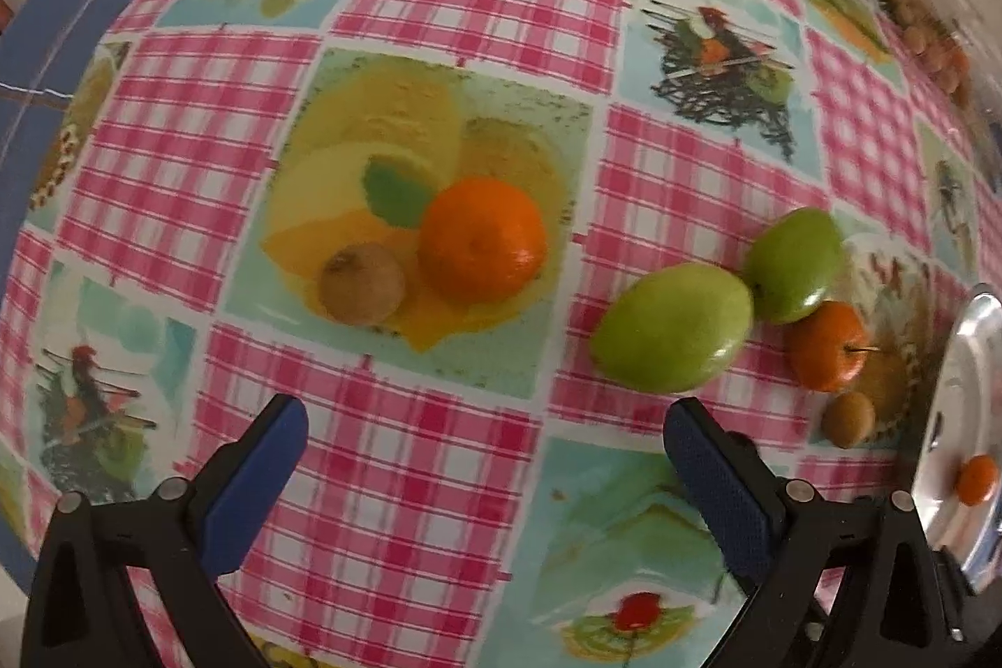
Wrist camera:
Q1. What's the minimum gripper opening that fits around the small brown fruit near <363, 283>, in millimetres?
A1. I'd say 27 millimetres.

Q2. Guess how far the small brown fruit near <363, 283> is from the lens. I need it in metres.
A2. Estimated at 0.119 metres.

